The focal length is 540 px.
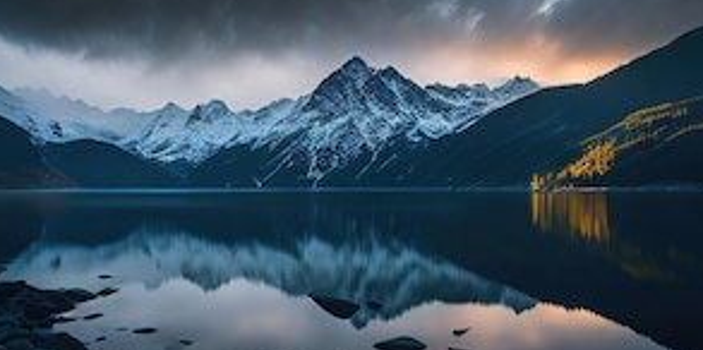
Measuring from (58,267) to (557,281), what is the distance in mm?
33659

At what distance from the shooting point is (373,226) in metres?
72.8

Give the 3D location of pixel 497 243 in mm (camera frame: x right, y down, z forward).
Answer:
(14005, 6510, 48932)

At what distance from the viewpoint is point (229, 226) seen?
254 ft

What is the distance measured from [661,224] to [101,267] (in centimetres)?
5851

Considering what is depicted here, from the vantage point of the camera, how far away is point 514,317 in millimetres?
21615

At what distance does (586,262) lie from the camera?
114 feet

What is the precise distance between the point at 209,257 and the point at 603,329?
32.7 metres

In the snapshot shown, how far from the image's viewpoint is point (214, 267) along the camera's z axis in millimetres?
39457

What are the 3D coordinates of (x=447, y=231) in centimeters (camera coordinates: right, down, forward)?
(1186, 690, 6313)

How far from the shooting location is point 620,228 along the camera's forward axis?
2218 inches

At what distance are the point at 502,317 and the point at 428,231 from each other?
138 feet

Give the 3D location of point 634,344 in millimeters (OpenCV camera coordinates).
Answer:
(10008, 5931, 17232)

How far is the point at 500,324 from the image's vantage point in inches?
813

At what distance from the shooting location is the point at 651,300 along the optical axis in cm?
2318

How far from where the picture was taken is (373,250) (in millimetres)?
47396
